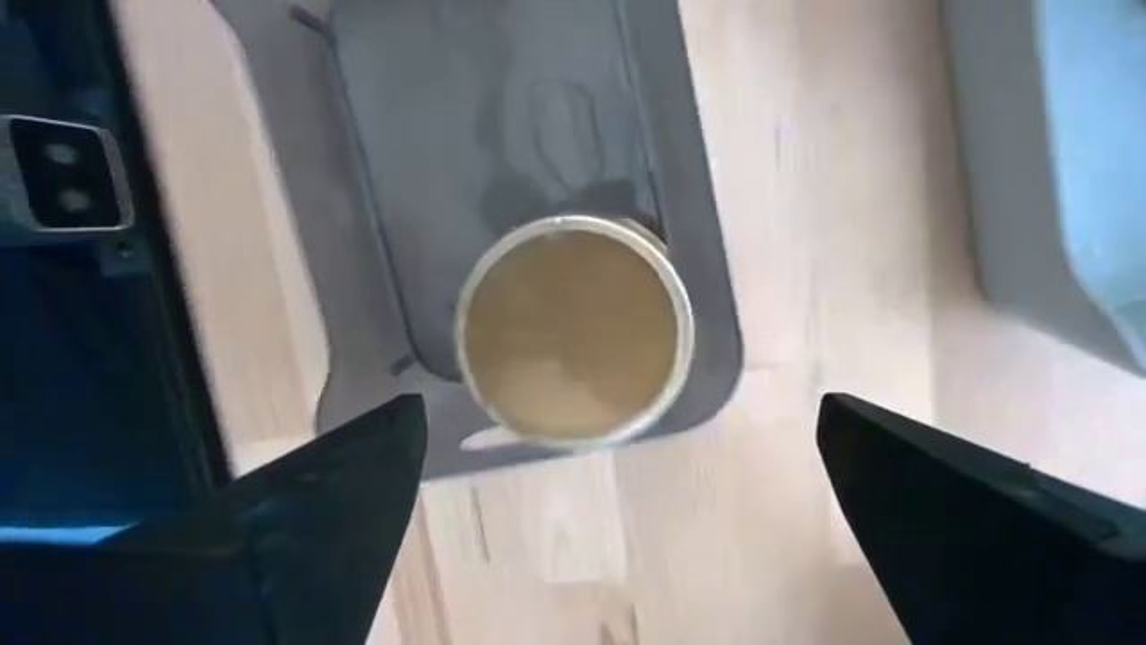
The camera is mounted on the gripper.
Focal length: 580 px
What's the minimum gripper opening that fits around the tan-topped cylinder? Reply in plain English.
I'd estimate 57mm.
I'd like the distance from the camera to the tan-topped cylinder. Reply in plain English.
It's about 140mm away.
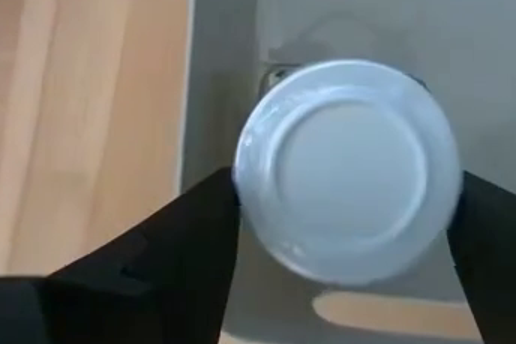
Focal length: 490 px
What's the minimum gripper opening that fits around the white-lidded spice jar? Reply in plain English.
I'd estimate 43mm.
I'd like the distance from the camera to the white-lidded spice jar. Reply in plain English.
It's about 93mm away.
